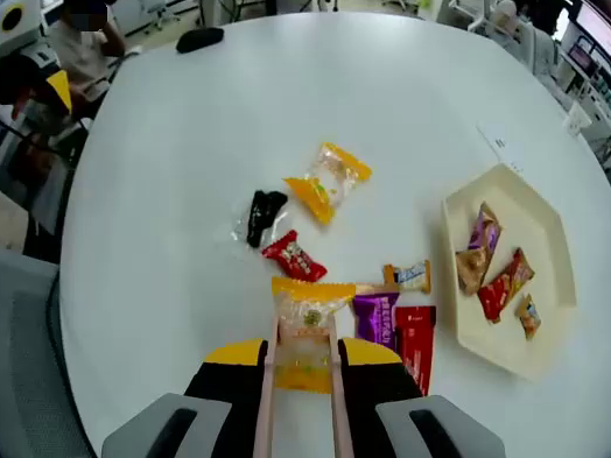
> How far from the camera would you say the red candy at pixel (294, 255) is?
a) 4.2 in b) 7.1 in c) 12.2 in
b
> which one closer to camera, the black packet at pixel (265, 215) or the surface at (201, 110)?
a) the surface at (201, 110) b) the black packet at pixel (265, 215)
b
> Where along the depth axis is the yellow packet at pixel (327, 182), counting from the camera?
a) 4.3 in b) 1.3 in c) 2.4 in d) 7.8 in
d
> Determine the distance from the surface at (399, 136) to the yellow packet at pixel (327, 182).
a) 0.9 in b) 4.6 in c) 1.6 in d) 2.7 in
b
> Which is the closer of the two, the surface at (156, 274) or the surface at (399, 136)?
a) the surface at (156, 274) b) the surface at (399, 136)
a
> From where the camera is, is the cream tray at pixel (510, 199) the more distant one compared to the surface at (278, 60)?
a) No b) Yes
a
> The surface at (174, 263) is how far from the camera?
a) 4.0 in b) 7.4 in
b
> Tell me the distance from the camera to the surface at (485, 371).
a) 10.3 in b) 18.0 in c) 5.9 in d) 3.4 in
c
